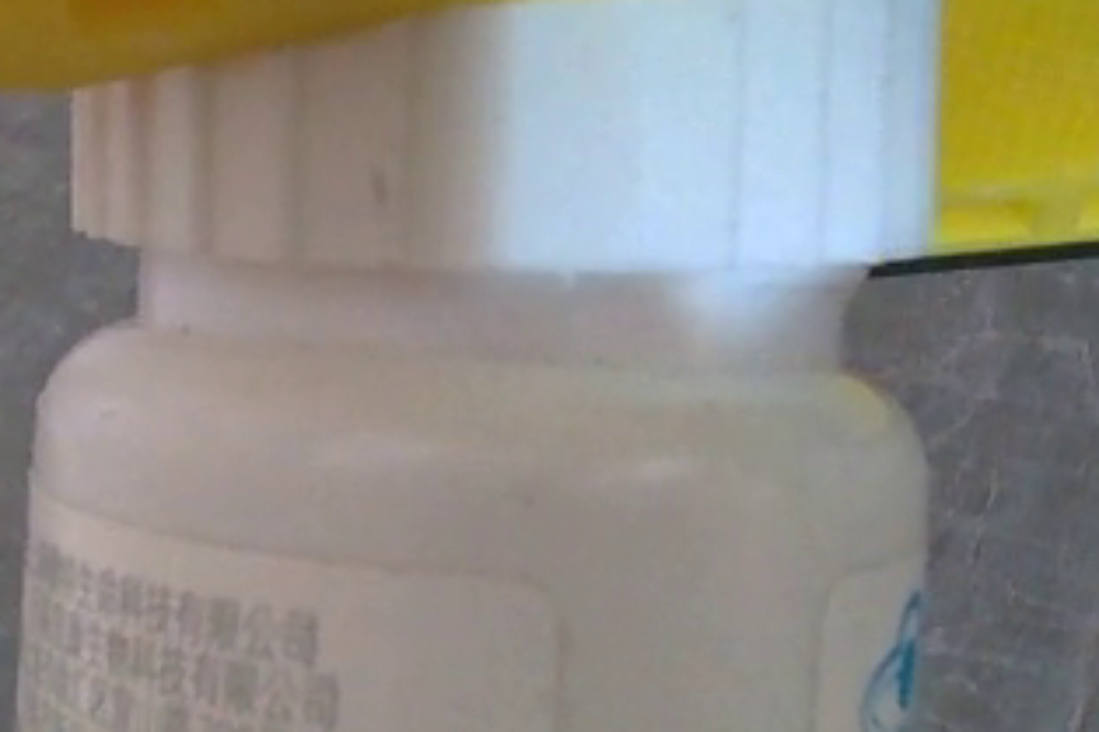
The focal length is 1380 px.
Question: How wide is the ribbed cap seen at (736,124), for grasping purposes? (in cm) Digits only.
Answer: 1.0

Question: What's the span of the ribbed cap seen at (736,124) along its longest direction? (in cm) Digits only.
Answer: 4.1

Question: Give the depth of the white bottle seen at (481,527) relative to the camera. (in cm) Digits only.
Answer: 5.3

